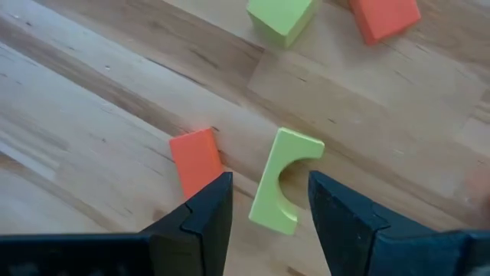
To line the orange block at (193, 146) up with the gripper, the robot's other arm would have to move it in this image to the right.
Horizontal move in the image needed to bring the light green block at (295, 146) to the orange block at (193, 146): left.
